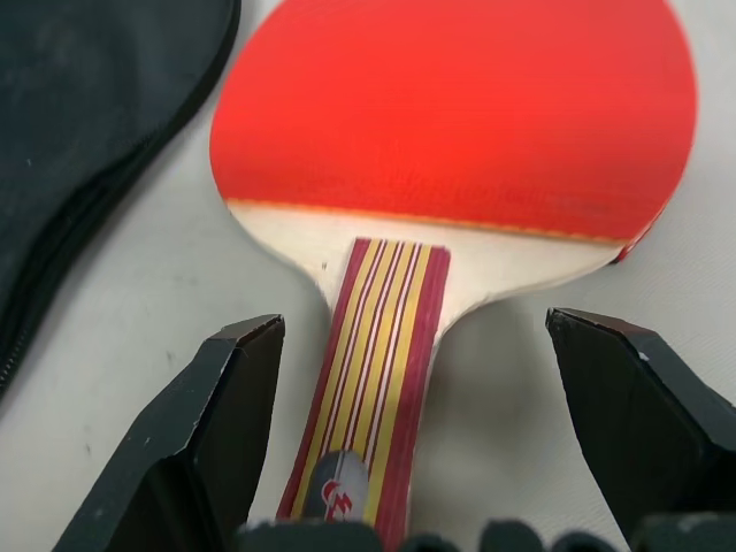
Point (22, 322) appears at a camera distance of 140 mm.
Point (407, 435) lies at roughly 97 mm from the camera.
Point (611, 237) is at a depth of 110 mm.
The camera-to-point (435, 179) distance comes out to 127 mm.
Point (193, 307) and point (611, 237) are 117 mm apart.
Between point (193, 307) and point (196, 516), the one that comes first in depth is point (196, 516).
